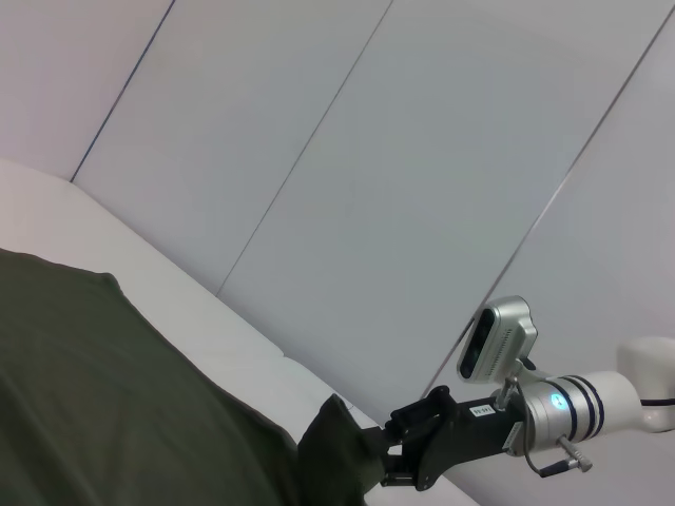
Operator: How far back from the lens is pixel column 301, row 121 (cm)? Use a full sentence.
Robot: The estimated depth of pixel column 301, row 121 from the camera is 106.9 centimetres.
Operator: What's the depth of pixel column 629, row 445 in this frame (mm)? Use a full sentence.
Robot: From the lens, pixel column 629, row 445 is about 834 millimetres away.
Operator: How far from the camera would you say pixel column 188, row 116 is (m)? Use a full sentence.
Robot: The estimated depth of pixel column 188, row 116 from the camera is 1.151 metres.
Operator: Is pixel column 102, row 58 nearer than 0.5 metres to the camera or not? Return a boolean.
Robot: False
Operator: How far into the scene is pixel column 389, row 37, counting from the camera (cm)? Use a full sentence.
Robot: Measured from the camera, pixel column 389, row 37 is 102.6 centimetres away.
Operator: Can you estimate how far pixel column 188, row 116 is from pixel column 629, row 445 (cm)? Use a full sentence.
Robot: The estimated distance from pixel column 188, row 116 to pixel column 629, row 445 is 86.6 centimetres.
